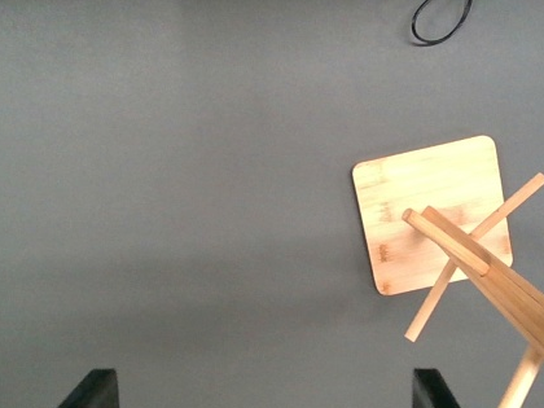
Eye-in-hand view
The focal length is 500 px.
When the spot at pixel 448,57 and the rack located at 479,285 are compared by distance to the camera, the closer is the rack located at 479,285.
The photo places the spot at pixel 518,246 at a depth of 570 mm.
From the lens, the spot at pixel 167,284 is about 608 mm away.
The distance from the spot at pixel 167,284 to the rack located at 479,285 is 380 mm.
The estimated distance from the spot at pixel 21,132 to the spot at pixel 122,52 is 152 mm.
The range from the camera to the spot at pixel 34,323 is 629 mm.
